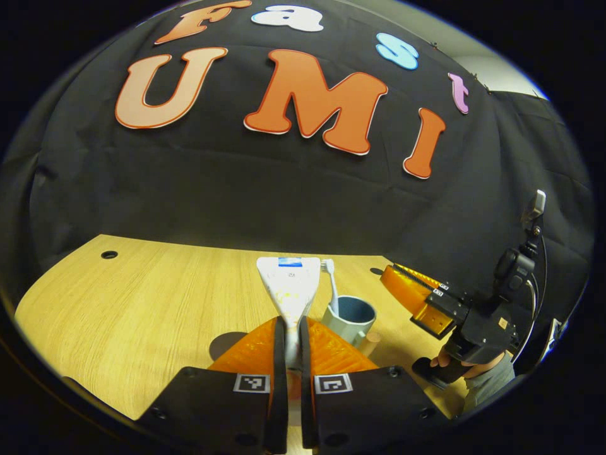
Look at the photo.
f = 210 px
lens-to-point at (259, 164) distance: 0.567 m
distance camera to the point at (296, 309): 0.118 m
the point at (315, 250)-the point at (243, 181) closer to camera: the point at (243, 181)
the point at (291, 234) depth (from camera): 0.707 m
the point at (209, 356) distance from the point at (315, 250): 0.595 m
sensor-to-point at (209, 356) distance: 0.231 m
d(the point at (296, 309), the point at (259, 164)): 0.539 m
